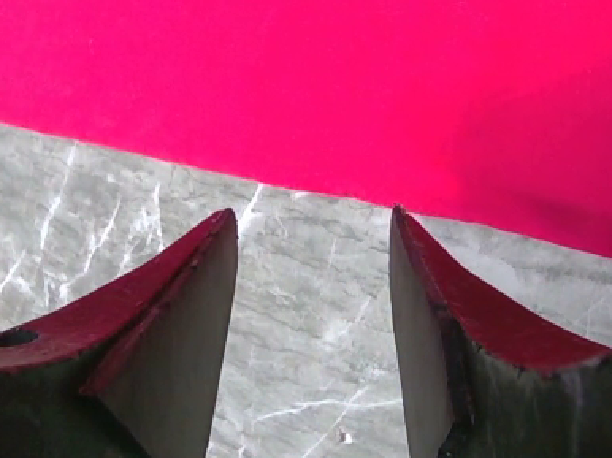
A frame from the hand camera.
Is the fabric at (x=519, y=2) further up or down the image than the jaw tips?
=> Up.
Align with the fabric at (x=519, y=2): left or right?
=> Right.
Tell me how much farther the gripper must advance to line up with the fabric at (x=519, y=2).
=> 45 mm.
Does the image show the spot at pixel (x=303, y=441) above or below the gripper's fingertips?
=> Below.
